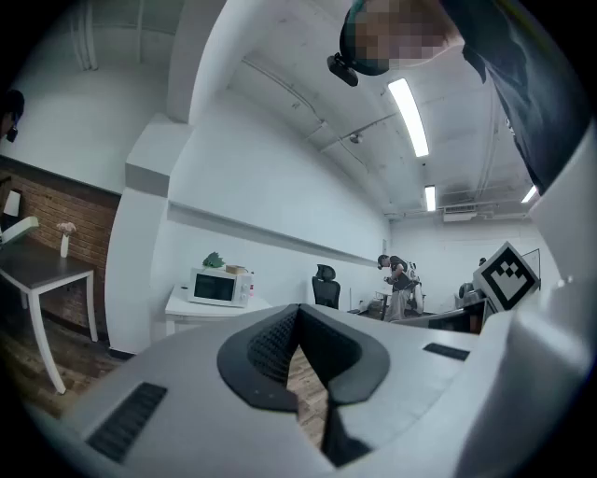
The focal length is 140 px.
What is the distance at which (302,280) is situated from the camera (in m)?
2.003

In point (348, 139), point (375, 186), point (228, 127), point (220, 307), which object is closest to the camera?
point (220, 307)

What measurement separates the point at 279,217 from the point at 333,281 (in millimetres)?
1015

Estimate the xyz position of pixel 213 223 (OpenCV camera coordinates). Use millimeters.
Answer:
(-875, -142, 1314)

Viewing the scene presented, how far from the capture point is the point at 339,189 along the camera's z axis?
2463 millimetres

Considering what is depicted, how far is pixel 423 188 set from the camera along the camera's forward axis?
8.494ft

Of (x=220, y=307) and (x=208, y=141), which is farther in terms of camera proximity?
(x=208, y=141)

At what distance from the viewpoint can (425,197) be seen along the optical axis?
281.5 centimetres

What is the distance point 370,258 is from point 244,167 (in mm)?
3169

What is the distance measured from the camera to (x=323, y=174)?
7.240 feet

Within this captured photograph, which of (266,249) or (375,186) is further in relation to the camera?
(375,186)

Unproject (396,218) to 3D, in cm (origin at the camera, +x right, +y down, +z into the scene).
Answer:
(322.0, -60.2, 400.6)

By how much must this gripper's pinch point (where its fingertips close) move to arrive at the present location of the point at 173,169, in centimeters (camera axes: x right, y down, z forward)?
(-99.9, -59.7, 72.7)

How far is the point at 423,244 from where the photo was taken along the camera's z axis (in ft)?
11.116

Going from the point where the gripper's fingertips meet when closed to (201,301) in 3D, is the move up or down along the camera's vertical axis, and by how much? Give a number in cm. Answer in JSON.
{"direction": "down", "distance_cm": 39.7}

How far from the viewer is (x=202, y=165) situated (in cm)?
111.8

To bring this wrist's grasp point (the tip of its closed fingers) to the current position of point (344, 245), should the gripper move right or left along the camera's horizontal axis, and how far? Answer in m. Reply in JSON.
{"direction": "right", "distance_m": 0.834}

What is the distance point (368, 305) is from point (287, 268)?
288.9cm

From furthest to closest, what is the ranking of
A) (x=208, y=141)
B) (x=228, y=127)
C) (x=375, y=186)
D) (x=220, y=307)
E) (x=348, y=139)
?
(x=375, y=186)
(x=348, y=139)
(x=228, y=127)
(x=208, y=141)
(x=220, y=307)

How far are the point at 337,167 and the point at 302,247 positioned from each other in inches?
67.55

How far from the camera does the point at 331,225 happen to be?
225.7 cm

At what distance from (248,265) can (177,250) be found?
2.467 ft

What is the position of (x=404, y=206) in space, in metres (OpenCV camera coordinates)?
(3.111, -0.897, 3.490)

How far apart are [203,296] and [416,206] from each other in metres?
4.995

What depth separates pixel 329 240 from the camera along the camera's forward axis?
220.0 centimetres

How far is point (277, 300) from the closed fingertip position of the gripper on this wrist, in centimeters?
180.7

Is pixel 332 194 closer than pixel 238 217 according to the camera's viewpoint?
No
